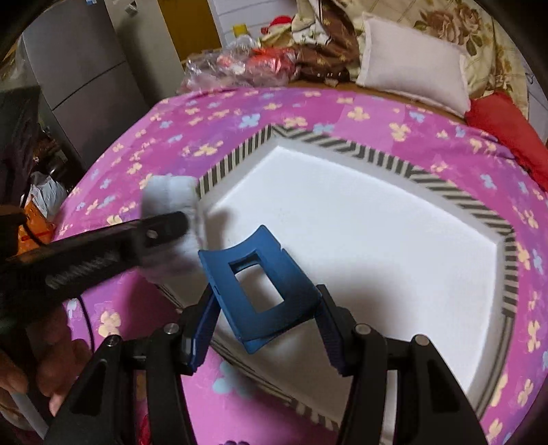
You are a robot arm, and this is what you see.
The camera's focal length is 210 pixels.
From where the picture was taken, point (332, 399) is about 106 mm away.
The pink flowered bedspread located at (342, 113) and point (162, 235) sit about 363 mm from each other.
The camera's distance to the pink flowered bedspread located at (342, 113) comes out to 320 mm.
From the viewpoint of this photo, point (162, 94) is 1200 mm away.
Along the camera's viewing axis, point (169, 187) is 145 mm out.
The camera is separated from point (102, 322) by 175 mm.
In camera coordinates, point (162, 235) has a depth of 124 mm.
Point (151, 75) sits 1053 mm from the camera.
